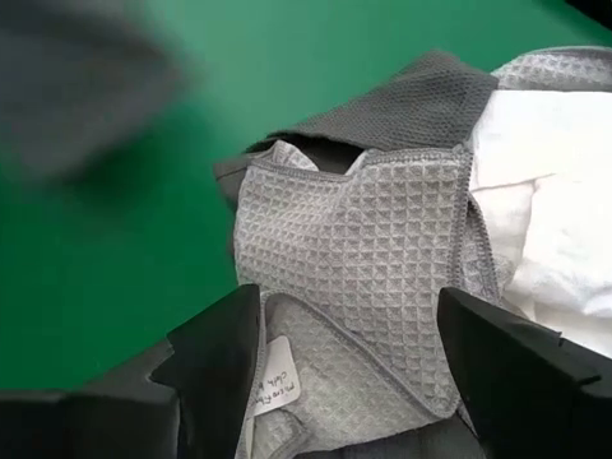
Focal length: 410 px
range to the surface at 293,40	37.7 cm.
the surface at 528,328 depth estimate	8.0 cm.
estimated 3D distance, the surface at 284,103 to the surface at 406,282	21.2 cm.
